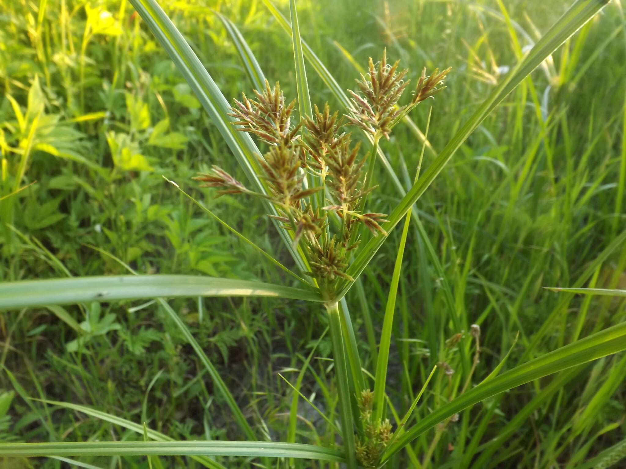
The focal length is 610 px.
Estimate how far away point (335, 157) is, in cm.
21.3
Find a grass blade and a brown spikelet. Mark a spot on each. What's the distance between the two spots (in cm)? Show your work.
Grass blade: at (244, 52), depth ≈ 32.1 cm
Brown spikelet: at (378, 97), depth ≈ 22.0 cm
Gap in the image plane ≈ 7.6 cm
Depth gap = 32.1 - 22.0 = 10.1 cm
Straight-line distance = sqrt(gap in the image plane^2 + depth gap^2) = sqrt(7.6^2 + 10.1^2) = 12.6 cm
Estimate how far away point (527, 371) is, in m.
0.222
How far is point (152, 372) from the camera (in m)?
0.429
